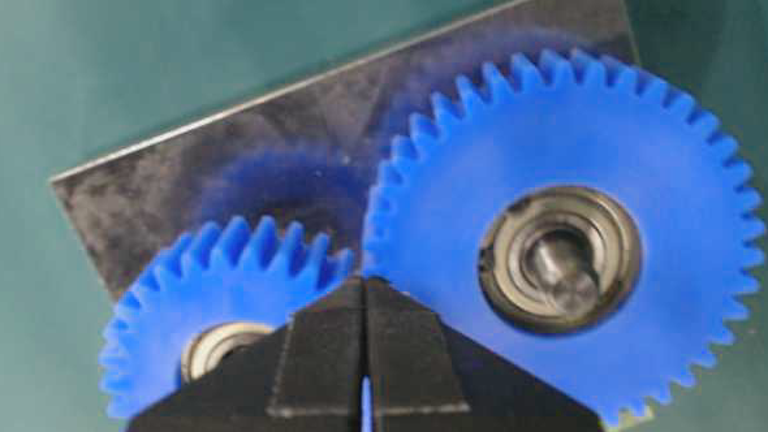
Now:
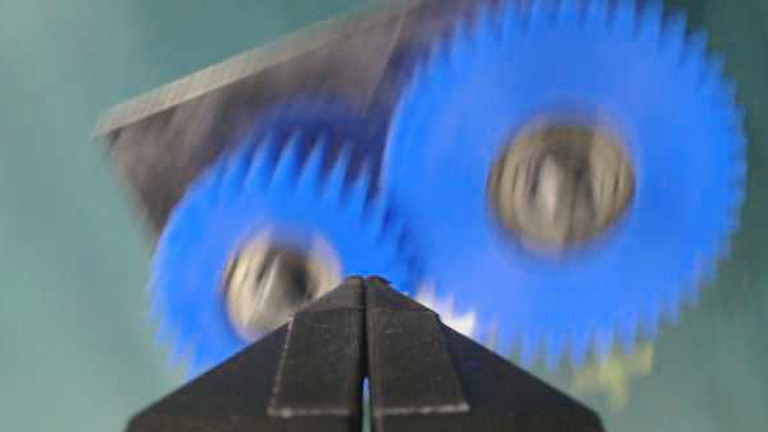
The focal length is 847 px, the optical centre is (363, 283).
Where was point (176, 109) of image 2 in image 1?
[143, 154]
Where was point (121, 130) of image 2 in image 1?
[83, 177]
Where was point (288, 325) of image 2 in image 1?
on the gripper
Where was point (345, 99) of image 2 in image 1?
[326, 148]
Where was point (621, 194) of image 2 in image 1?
[625, 271]
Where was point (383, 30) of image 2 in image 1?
[368, 75]
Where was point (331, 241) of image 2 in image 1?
hidden
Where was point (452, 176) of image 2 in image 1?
[440, 249]
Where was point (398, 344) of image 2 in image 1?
on the gripper
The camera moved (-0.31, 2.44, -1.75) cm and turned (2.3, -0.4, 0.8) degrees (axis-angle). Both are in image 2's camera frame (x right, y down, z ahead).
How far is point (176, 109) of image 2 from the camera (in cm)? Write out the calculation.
Same point in image 1: (143, 154)
Lens distortion: small
Corrected for the turn = (143, 154) rotated by (-2.3, 0.4, -0.8) degrees = (149, 192)
Disparity in y = 192 - 109 = 83 px
Pixels from centre = 192 - 283 = -91 px
Depth = (focal length * move down - pixels from centre * move ahead) / disparity = (847 * 2.44 - (-91) * (-1.75)) / 83 = (2066.68 - 159.25) / 83 = 1907.43 / 83 = 23.0 cm
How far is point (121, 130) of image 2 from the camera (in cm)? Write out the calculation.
Same point in image 1: (83, 177)
Lens distortion: small
Corrected for the turn = (83, 177) rotated by (-2.3, 0.4, -0.8) degrees = (89, 215)
Disparity in y = 215 - 130 = 85 px
Pixels from centre = 215 - 283 = -68 px
Depth = (focal length * move down - pixels from centre * move ahead) / disparity = (847 * 2.44 - (-68) * (-1.75)) / 85 = (2066.68 - 119) / 85 = 1947.68 / 85 = 22.9 cm
